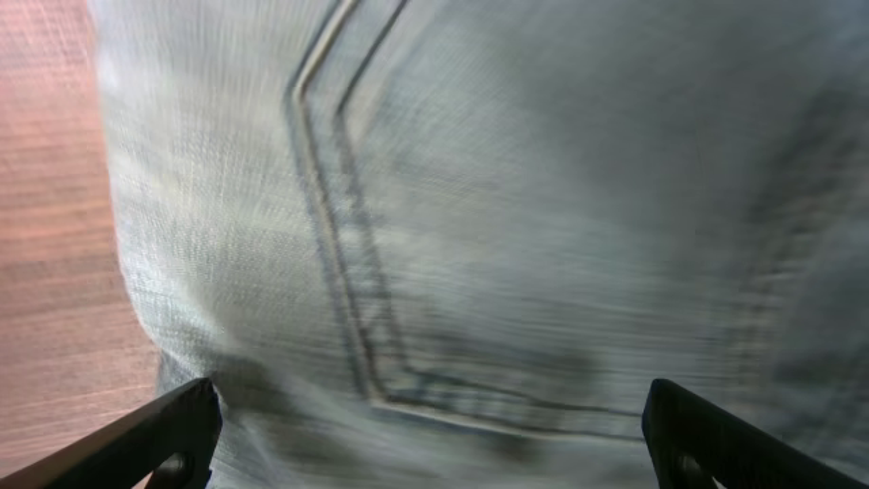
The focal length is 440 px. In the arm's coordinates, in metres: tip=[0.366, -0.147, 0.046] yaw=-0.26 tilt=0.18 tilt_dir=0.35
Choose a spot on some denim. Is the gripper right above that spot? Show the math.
Denim: at (486, 209)
Where the gripper would land: (418, 342)
Offset right in the image ≈ 0.019 m
Offset up in the image ≈ 0.034 m
Image right, in the arm's axes = (cos(yaw), sin(yaw)) = (cos(-0.26), sin(-0.26)) = (0.966, -0.257)
Image up, in the arm's axes = (-sin(yaw), cos(yaw)) = (0.257, 0.966)
Move = offset right × image right + offset up × image up = 0.019 × (0.966, -0.257) + 0.034 × (0.257, 0.966) = (0.027, 0.028) m
Goal = tip + move = (0.366, -0.147) + (0.027, 0.028) = (0.393, -0.119) m
Length of the move = √(0.027² + 0.028²) = 0.039 m
Lined up (within 0.02 m)? 0.039 ≥ 0.02, so no
